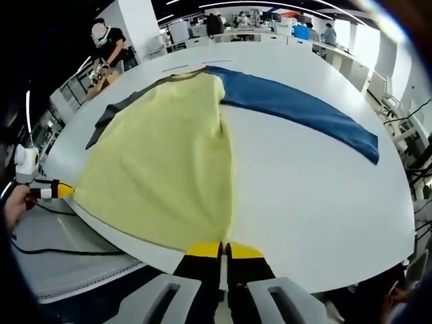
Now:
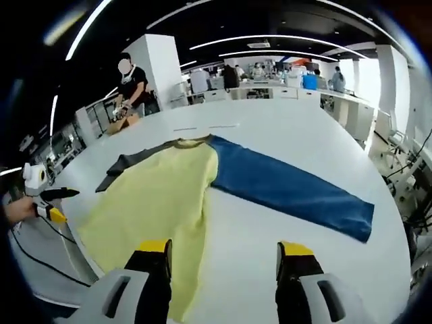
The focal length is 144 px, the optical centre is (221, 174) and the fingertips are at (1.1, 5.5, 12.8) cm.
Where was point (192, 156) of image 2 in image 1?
[192, 84]
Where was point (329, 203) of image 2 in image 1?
[339, 123]
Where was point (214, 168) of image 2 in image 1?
[221, 89]
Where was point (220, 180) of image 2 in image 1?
[230, 98]
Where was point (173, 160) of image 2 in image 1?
[172, 91]
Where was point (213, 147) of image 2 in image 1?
[214, 74]
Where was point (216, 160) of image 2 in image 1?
[221, 84]
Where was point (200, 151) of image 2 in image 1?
[201, 79]
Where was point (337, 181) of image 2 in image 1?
[341, 109]
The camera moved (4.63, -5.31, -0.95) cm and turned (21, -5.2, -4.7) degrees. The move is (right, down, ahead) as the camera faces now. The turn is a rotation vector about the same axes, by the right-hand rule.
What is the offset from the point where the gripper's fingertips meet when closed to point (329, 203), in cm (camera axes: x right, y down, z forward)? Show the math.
Same point in image 1: (339, 123)
Lens distortion: too large to triangulate
Depth ≈ 17.6 cm
Right of the camera ≈ 17.1 cm
Down from the camera ≈ 4.5 cm
From the fingertips = (right, down, depth) − fingertips = (17.1, 4.5, 17.6) − (1.1, 5.5, 12.8) = (16.0, -1.0, 4.8) cm
Between the fingers? no
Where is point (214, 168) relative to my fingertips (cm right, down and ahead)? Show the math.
Same point in image 1: (221, 89)
Lens distortion: significant, but it mostly cancels in the depth
Corrected for the turn = (221, 89) rotated by (-21, 5.2, 4.7) degrees = (238, 150)
Disparity in x = 238 − 214 = 24 px
Pixels from centre = 238 − 221 = 17 px
Depth = (focal length × move right − pixels from centre × move ahead) ÷ disparity = (144 × 4.63 − 17 × (-0.95)) ÷ 24 = (666.72 − (-16.15)) ÷ 24 = 682.87 ÷ 24 = 28.5 cm
Right of the camera = (x − centre x) × depth ÷ focal length = (214 − 221) × 28.5 ÷ 144 = -1.4 cm
Down from the camera = (y − centre y) × depth ÷ focal length = (168 − 174) × 28.5 ÷ 144 = -1.2 cm
From the fingertips = (right, down, depth) − fingertips = (-1.4, -1.2, 28.5) − (1.1, 5.5, 12.8) = (-2.5, -6.7, 15.7) cm
Between the fingers? no
